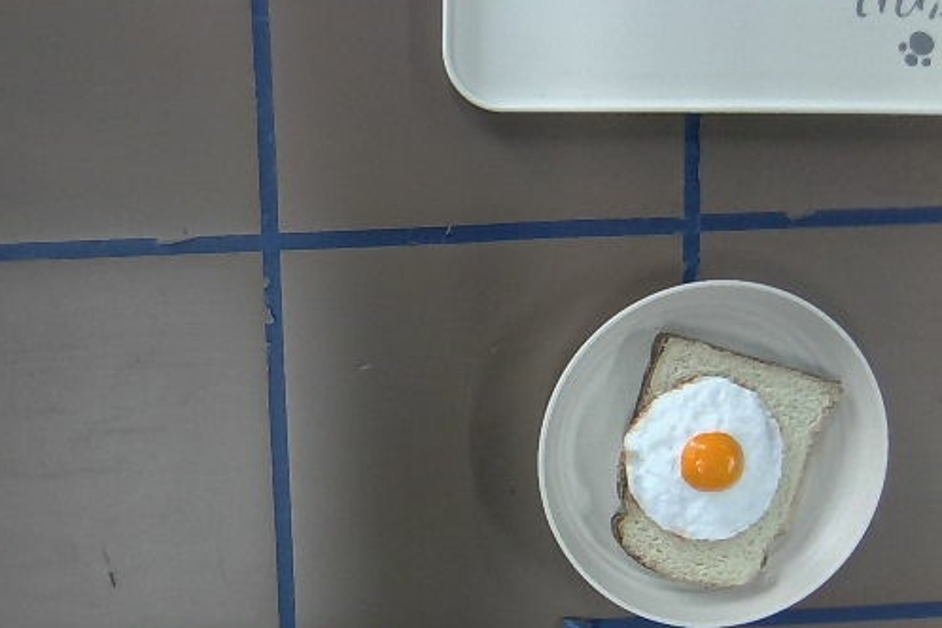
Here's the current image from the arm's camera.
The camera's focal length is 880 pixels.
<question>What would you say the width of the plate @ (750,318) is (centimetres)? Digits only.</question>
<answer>19.8</answer>
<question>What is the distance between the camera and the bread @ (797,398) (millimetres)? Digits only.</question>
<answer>495</answer>
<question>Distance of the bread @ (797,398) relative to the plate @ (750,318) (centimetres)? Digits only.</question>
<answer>5.2</answer>
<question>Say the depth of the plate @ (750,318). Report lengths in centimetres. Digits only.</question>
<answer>49.5</answer>
